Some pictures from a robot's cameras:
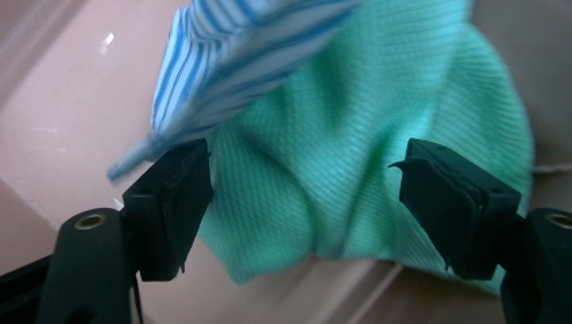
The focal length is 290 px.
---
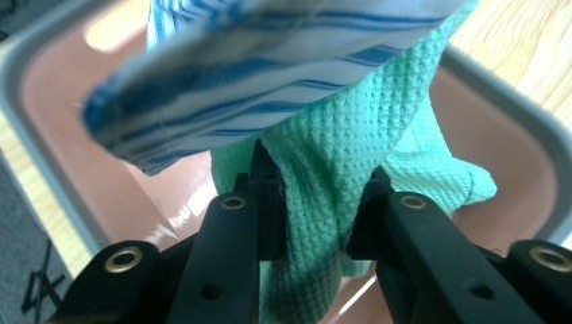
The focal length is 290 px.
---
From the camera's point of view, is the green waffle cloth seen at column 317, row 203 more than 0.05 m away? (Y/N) Y
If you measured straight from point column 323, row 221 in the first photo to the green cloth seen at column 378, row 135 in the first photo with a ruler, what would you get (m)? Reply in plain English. The distance from point column 323, row 221 in the first photo to the green cloth seen at column 378, row 135 in the first photo is 0.042 m.
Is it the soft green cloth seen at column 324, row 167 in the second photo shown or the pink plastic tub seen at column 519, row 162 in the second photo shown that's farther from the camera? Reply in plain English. When the soft green cloth seen at column 324, row 167 in the second photo shown and the pink plastic tub seen at column 519, row 162 in the second photo shown are compared by camera distance, the farther is the pink plastic tub.
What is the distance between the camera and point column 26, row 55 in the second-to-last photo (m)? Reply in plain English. From the look of it, point column 26, row 55 in the second-to-last photo is 0.159 m from the camera.
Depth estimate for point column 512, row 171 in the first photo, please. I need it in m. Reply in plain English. Point column 512, row 171 in the first photo is at a depth of 0.124 m.
